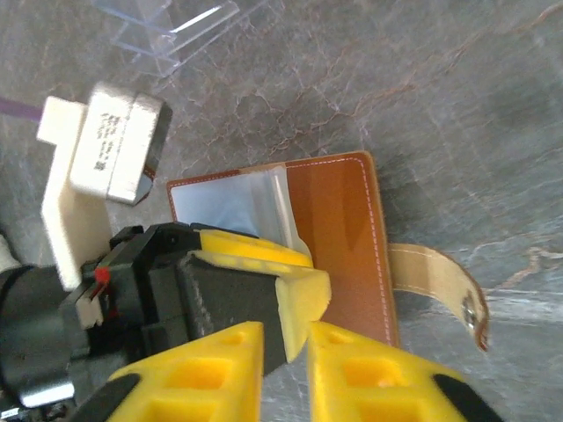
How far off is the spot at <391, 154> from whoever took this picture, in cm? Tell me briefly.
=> The distance from the camera to the spot at <391, 154> is 16.3cm.
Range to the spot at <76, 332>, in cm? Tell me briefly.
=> The distance between the lens and the spot at <76, 332> is 11.0cm.
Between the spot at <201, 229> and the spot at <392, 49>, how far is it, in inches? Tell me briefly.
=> The 3D distance between the spot at <392, 49> and the spot at <201, 229> comes to 5.1in.
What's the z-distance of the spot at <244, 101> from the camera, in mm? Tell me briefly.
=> The spot at <244, 101> sits 202mm from the camera.
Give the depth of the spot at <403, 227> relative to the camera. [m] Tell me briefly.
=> From where the picture was taken, the spot at <403, 227> is about 0.168m away.
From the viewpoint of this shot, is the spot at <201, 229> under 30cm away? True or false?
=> true
